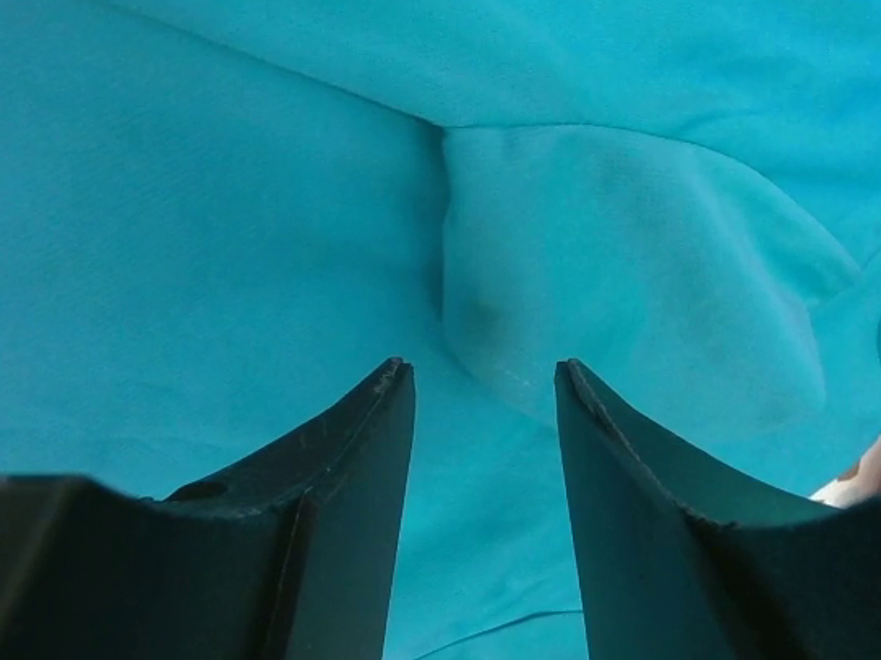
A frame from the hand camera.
Seen from the wrist camera, the teal cloth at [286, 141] is offset from the fingertips by 0.049 m to the left.
Measured from the camera, the teal cloth is 0.158 m away.
